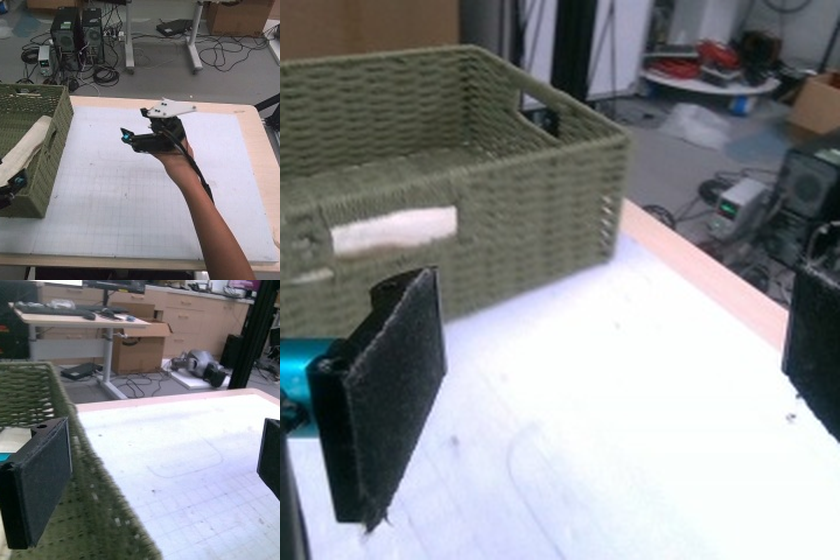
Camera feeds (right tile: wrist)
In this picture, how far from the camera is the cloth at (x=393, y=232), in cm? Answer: Approx. 43.5cm.
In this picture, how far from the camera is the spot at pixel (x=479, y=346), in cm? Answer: Approx. 36.9cm.
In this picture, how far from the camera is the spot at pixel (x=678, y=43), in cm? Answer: Approx. 287.2cm.
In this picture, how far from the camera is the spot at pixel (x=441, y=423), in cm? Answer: Approx. 31.6cm.
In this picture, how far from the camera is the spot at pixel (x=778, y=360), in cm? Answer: Approx. 38.7cm.
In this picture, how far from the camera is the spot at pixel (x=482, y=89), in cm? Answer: Approx. 55.2cm.
